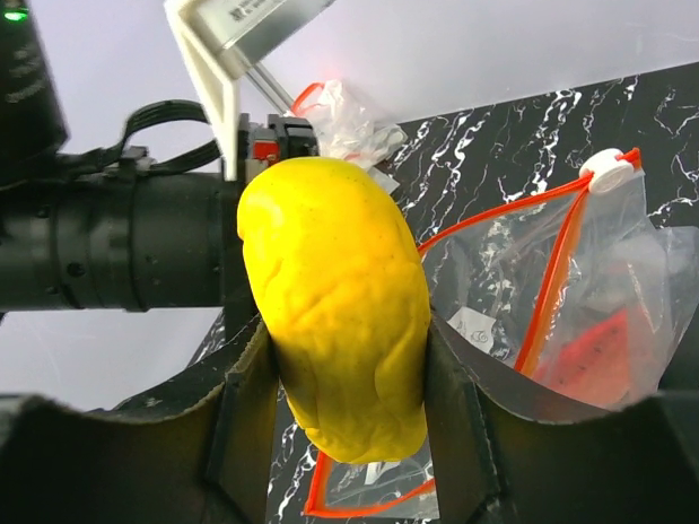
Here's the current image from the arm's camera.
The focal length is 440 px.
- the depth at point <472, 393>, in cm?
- About 8.1cm.
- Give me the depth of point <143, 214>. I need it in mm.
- About 157mm.
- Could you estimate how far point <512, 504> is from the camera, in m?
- About 0.064m.
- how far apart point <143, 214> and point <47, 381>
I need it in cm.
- About 70.8cm.
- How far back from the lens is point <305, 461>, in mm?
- About 505mm.
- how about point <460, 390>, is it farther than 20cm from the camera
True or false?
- False.
